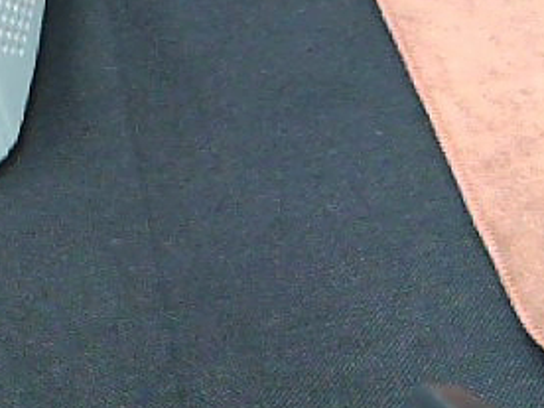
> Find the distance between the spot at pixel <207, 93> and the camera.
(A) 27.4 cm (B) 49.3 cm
(B) 49.3 cm
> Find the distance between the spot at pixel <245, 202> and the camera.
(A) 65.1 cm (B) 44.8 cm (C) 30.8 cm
(B) 44.8 cm
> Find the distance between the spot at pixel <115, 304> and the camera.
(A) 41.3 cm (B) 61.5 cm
(A) 41.3 cm
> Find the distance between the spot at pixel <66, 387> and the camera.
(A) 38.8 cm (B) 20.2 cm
(A) 38.8 cm
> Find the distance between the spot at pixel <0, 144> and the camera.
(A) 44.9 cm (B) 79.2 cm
(A) 44.9 cm
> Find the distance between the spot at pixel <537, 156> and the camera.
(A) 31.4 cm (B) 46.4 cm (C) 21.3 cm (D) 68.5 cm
(B) 46.4 cm
